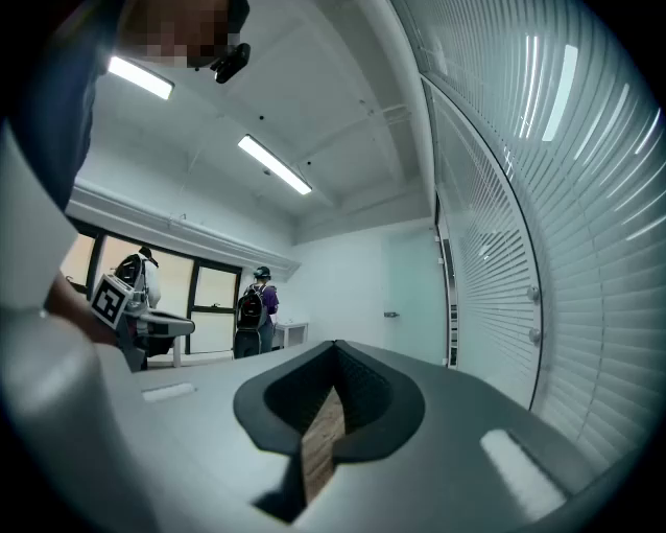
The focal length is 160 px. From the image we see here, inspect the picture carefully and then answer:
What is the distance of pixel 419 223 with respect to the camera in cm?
224.3

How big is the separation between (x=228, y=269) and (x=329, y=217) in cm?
235.1

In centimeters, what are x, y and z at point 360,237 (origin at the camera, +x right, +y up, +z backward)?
(49.8, 51.7, -278.5)

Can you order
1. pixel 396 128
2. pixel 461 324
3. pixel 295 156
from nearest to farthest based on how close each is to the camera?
pixel 461 324
pixel 396 128
pixel 295 156

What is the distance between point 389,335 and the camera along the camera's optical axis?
2163mm

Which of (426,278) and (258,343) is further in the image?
(426,278)

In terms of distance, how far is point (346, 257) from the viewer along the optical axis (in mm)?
2866

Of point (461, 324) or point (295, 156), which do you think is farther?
point (295, 156)

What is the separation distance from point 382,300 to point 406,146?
241.1cm

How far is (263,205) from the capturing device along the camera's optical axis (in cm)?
313.1

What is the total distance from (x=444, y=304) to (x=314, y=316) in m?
2.230

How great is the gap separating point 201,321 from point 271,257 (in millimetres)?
1797

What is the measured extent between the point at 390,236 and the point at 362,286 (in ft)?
3.109

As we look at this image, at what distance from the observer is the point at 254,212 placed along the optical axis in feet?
9.657

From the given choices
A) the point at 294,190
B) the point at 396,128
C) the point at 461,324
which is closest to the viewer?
the point at 461,324

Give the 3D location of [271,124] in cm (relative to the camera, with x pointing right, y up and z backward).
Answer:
(-83.7, 192.4, -163.0)

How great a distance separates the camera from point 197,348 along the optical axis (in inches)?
83.92

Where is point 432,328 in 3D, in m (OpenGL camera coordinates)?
(1.356, -0.853, -1.866)

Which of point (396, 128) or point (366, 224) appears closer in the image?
point (396, 128)

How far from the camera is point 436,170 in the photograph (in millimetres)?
1149

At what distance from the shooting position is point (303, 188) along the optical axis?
218.0 centimetres

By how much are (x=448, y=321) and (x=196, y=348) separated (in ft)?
13.273

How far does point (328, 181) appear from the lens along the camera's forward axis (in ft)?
9.231
